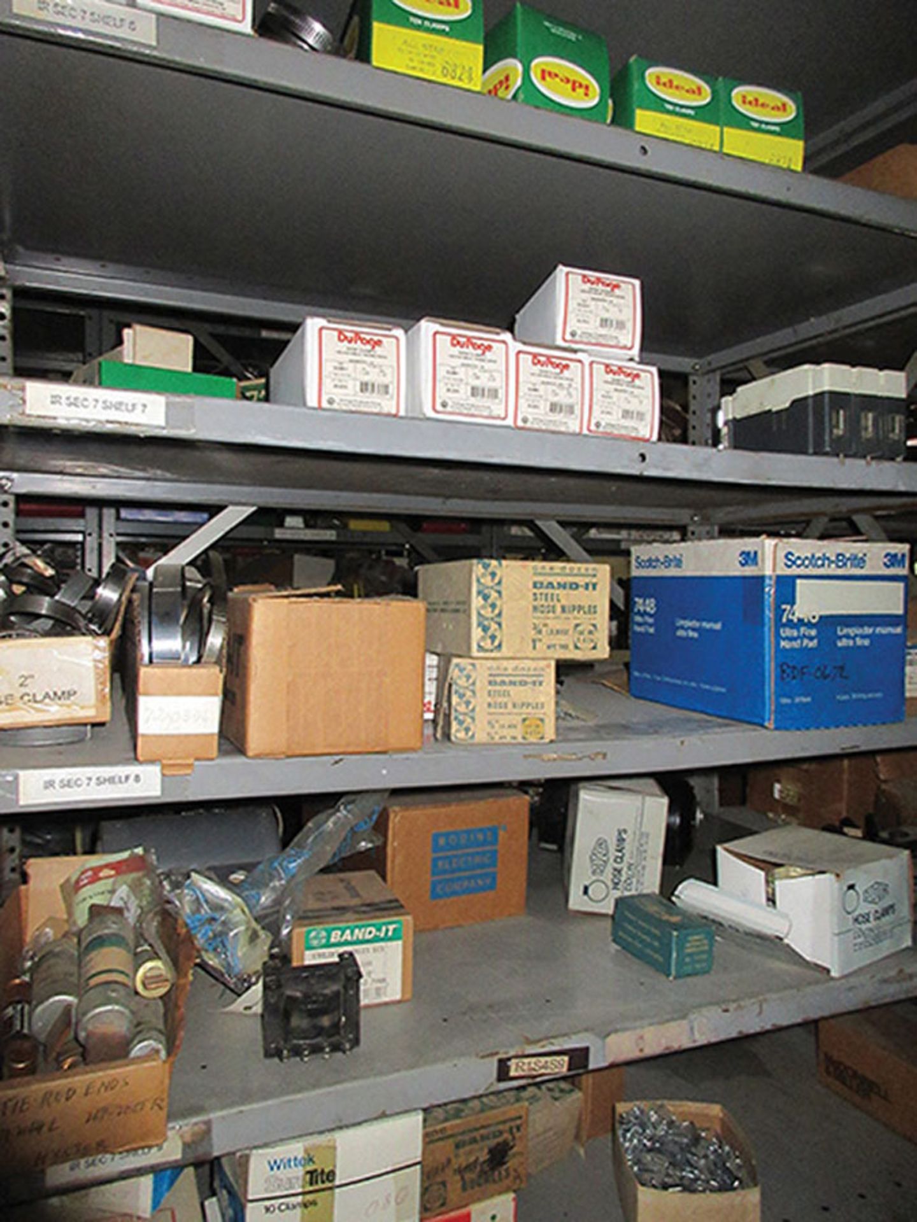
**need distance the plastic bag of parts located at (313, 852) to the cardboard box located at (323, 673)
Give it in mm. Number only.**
290

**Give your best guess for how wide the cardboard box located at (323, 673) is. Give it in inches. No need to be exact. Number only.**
6

